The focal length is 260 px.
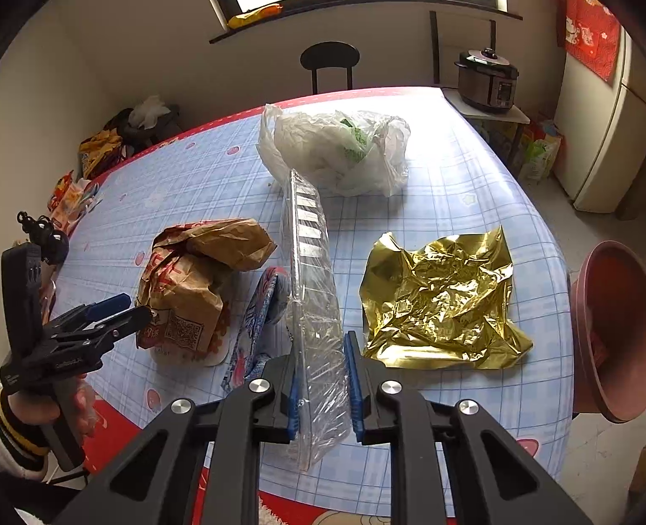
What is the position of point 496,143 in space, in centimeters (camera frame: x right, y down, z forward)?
(99.9, -69.4, 112.2)

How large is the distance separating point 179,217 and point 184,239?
7.13 inches

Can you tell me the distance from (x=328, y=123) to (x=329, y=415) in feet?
0.861

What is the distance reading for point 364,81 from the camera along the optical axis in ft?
3.608

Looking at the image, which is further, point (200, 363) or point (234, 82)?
point (234, 82)

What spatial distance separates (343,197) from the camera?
0.974ft

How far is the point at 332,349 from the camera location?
0.345 feet

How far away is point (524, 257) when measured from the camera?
17.6 centimetres

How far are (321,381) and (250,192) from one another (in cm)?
31.0

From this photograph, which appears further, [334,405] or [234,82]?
[234,82]

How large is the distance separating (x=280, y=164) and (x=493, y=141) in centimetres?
149.1

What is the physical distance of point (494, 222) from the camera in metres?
0.212

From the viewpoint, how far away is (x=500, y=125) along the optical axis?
1027 mm

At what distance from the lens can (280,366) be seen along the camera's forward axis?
0.090 meters

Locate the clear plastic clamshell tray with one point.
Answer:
[313, 294]

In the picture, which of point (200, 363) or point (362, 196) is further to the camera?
point (362, 196)

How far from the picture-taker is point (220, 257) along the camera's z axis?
23.0 centimetres

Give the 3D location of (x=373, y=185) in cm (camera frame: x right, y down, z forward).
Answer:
(5.5, -8.4, 27.0)
